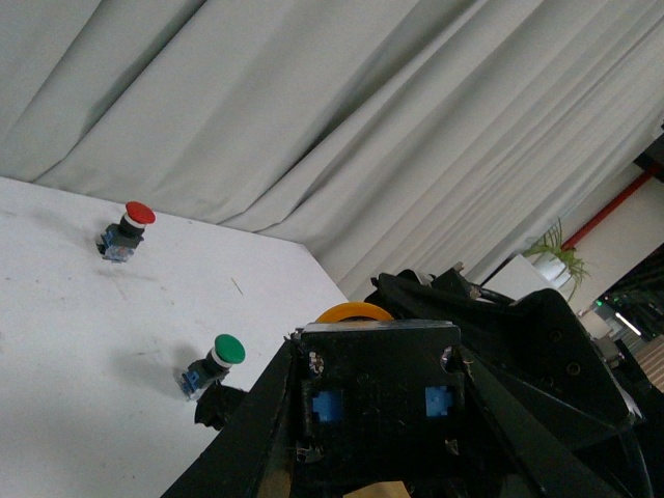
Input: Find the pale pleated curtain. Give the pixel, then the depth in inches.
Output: <311, 115>, 27.8 inches
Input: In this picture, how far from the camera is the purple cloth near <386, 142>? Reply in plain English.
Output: I don't see the purple cloth anywhere in the frame.
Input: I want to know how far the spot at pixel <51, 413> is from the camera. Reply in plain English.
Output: The spot at pixel <51, 413> sits about 13.5 inches away.
